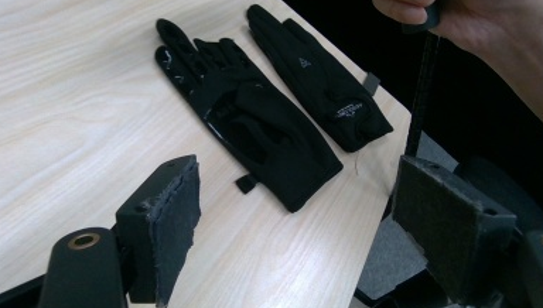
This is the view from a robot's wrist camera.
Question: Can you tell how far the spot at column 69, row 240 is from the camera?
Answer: I'd say 2.4 inches.

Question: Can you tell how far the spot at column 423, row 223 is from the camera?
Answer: I'd say 3.4 inches.

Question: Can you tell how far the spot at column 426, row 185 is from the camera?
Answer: I'd say 3.4 inches.

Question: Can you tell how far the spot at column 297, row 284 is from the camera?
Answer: I'd say 9.1 inches.

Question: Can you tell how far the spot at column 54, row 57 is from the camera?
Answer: I'd say 9.3 inches.

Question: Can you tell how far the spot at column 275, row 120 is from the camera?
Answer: I'd say 11.3 inches.

